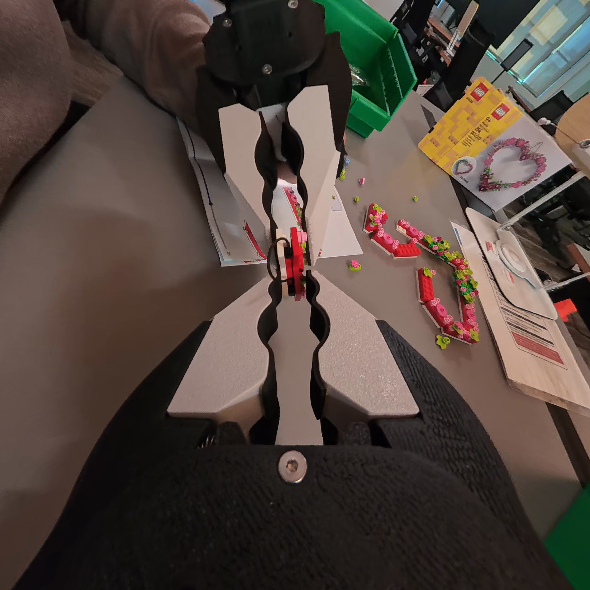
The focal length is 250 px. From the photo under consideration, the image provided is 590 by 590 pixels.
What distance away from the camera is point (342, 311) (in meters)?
0.10

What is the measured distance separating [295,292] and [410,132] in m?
0.63

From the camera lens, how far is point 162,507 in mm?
45

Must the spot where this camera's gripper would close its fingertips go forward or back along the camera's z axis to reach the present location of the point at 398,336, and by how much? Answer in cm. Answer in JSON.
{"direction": "back", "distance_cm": 6.5}

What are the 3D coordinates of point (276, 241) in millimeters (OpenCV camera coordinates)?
(-10, -28, 131)

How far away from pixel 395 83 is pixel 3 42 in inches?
19.59

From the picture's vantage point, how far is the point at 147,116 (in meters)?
0.24

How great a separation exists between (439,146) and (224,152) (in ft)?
1.86

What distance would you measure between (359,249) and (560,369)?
36.8 cm

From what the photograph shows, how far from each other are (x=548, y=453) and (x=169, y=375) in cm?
41.0

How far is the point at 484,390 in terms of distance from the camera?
0.915 feet

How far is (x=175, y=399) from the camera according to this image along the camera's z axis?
0.07m

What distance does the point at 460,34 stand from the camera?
8.767 feet

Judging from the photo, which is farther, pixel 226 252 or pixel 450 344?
pixel 450 344

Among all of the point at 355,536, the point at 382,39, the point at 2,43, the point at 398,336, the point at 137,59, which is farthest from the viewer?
the point at 382,39

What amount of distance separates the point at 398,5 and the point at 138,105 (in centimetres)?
746.3

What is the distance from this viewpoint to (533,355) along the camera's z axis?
1.161 ft

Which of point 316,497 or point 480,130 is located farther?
point 480,130

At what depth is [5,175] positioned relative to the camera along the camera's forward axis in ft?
0.47

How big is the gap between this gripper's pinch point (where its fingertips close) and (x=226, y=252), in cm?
8.5

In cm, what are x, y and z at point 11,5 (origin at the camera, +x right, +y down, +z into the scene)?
(-15.4, -15.8, 13.5)

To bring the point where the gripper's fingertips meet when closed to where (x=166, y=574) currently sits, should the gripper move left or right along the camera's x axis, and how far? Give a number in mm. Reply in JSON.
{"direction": "left", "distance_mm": 19}

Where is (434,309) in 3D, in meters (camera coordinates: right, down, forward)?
(0.163, 0.017, 0.289)

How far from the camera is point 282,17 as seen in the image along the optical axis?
14.5 cm

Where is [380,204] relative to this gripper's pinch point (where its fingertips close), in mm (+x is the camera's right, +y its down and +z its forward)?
(128, -120, 214)

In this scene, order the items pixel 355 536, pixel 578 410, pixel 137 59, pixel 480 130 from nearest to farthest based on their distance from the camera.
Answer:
pixel 355 536
pixel 137 59
pixel 578 410
pixel 480 130

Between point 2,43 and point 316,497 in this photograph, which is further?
point 2,43
